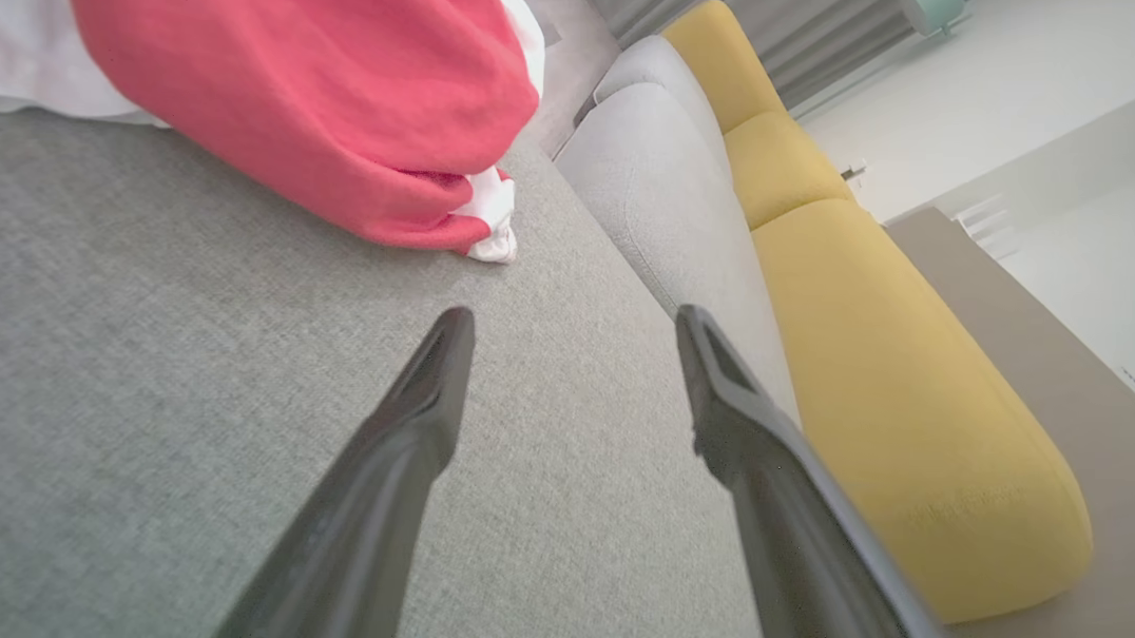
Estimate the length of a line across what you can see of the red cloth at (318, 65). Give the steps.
Physical size ≈ 12.9 cm
Edges: (98, 65), (524, 65)
Apparent size = 524 - 98 = 426 px
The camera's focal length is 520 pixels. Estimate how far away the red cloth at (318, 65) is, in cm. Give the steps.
Depth = focal length * physical size / apparent size = 520 * 12.9 / 426 = 15.7 cm
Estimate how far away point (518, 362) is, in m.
0.24
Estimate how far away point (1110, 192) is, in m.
1.65
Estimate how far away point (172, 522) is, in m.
0.12
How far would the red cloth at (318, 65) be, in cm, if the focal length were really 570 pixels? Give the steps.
Depth = focal length * physical size / apparent size = 570 * 12.9 / 426 = 17.3 cm
